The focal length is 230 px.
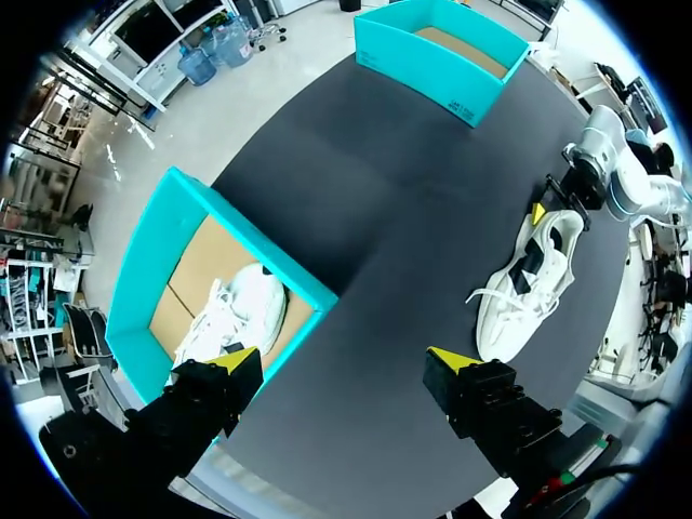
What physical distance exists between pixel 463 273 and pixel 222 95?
2.025 meters

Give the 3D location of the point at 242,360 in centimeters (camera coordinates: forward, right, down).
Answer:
(8.7, -4.4, 4.2)

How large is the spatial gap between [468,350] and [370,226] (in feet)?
0.870

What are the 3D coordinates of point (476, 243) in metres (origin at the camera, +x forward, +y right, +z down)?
(0.331, 0.217, -0.035)

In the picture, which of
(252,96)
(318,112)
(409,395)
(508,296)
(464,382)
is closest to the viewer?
(464,382)

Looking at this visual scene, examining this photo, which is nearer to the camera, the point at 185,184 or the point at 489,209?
the point at 185,184

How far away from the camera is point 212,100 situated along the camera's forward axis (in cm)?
126.4

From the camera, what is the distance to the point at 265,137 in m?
0.370

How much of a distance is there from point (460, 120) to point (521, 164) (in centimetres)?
15.6

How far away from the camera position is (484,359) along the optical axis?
0.278 metres

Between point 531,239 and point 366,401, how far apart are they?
385 millimetres

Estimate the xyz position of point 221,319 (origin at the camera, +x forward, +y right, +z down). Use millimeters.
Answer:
(261, -160, 71)

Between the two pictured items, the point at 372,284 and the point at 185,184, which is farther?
the point at 372,284

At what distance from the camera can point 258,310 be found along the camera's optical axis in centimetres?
28.9

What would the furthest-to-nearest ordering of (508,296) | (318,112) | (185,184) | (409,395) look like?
1. (318,112)
2. (409,395)
3. (508,296)
4. (185,184)

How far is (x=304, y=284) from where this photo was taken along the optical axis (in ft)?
0.789

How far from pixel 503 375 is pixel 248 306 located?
0.949 ft

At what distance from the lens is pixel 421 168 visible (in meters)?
0.344

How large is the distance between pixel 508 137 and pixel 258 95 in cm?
159.9

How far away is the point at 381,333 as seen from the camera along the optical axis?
338mm

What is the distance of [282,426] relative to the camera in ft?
1.125

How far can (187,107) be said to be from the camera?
1.289 m

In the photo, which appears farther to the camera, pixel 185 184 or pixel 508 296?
pixel 508 296
